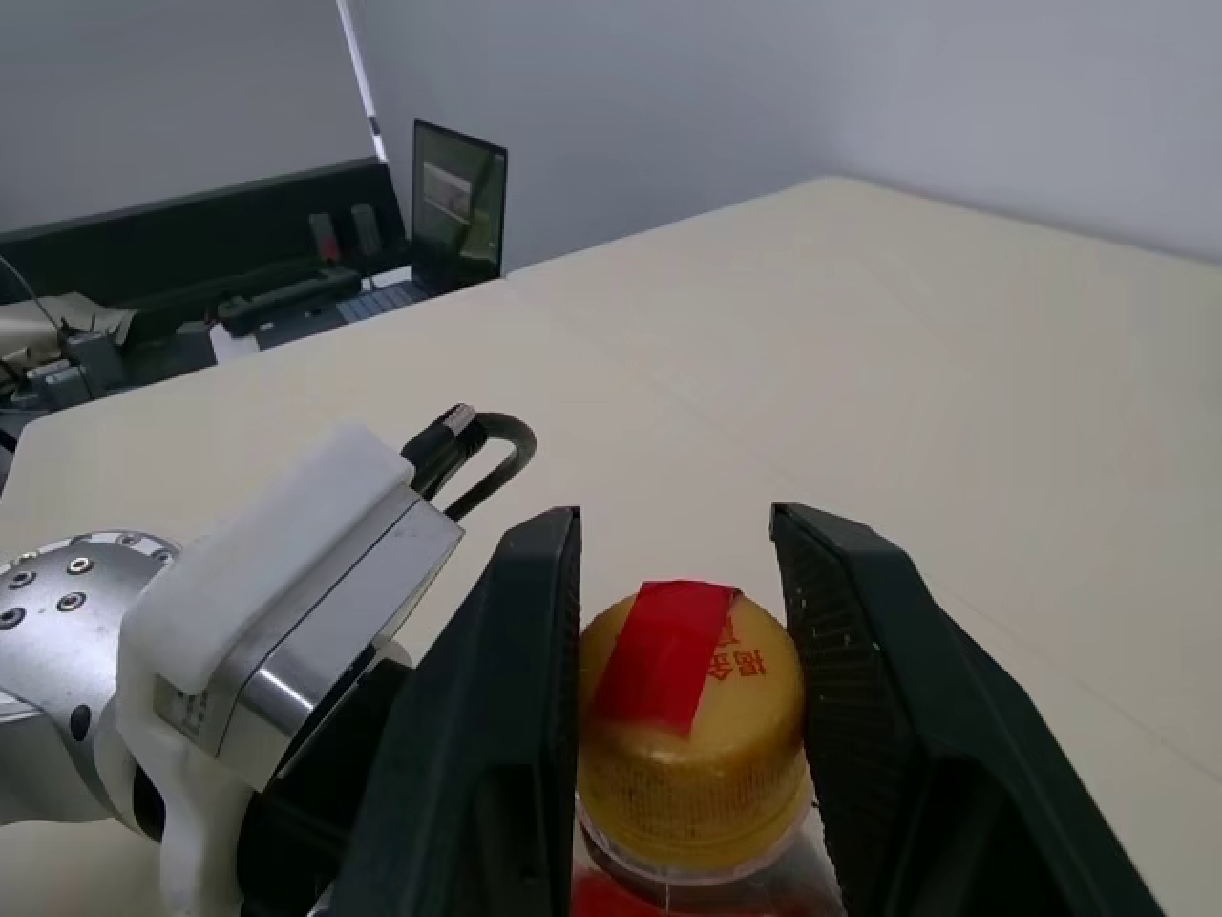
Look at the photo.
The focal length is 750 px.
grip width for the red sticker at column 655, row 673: 1 cm
